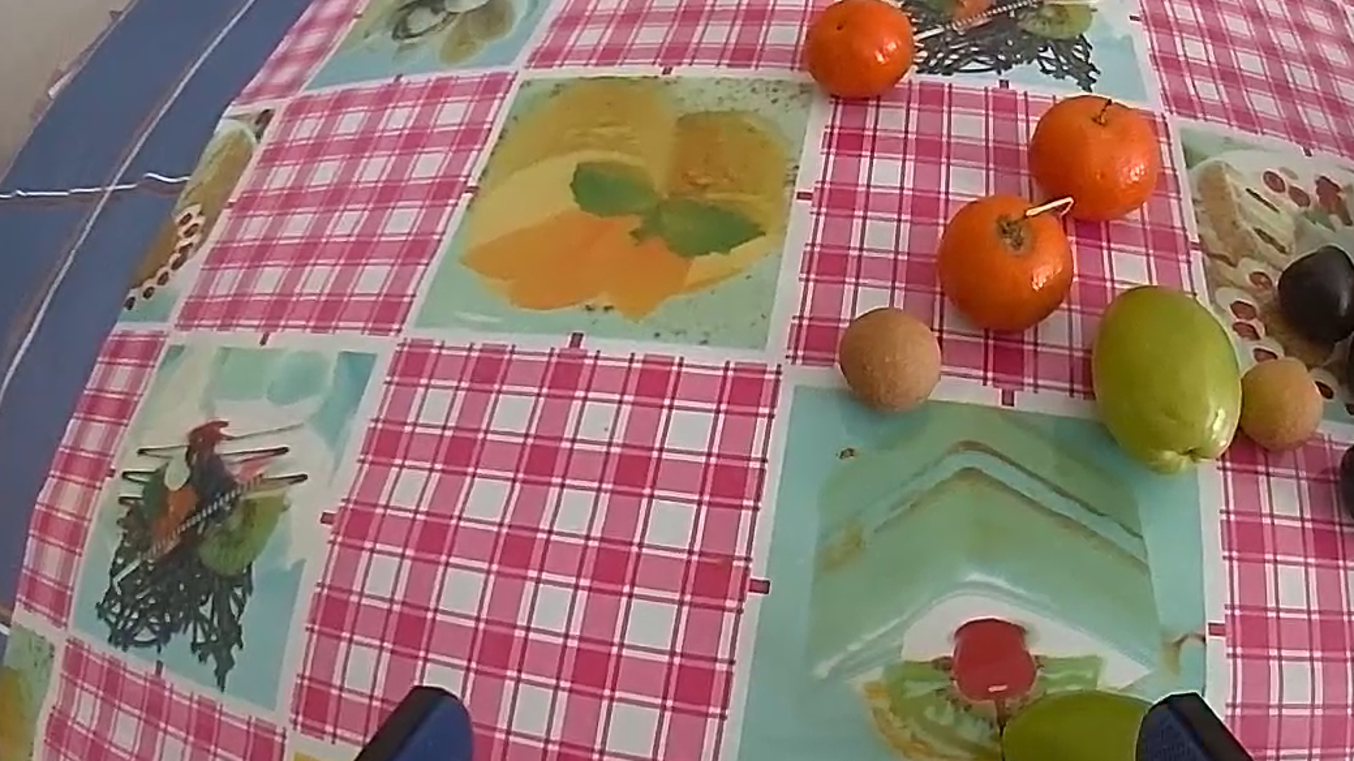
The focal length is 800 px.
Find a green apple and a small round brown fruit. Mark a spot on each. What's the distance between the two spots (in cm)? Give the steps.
Green apple: at (1164, 368), depth ≈ 17.8 cm
Small round brown fruit: at (889, 356), depth ≈ 19.5 cm
Offset in the image plane ≈ 6.6 cm
Depth offset = 19.5 − 17.8 = 1.7 cm
Total distance = √(offset in the image plane² + depth offset²) = √(6.6² + 1.7²) = 6.8 cm
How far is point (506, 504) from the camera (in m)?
0.206
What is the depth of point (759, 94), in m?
0.265
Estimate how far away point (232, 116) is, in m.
0.291
